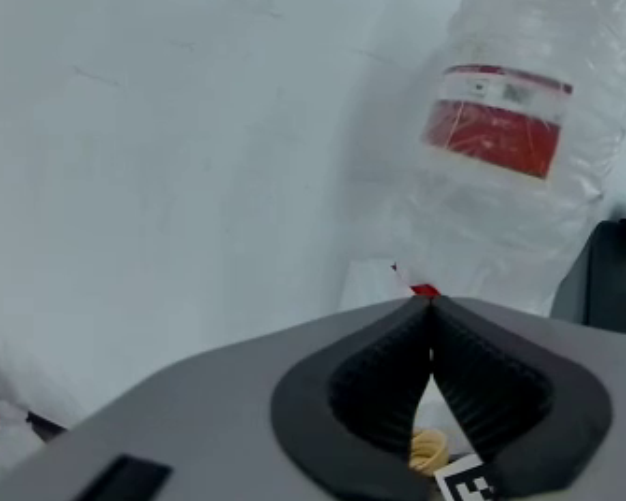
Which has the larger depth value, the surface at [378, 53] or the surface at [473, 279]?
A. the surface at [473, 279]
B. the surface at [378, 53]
B

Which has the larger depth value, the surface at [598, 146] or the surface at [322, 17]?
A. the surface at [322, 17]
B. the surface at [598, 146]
A

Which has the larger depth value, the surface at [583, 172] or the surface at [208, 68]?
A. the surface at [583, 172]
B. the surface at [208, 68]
B

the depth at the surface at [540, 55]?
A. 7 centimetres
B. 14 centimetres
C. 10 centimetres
B

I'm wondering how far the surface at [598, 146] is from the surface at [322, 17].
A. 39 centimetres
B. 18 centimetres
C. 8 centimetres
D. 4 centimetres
A

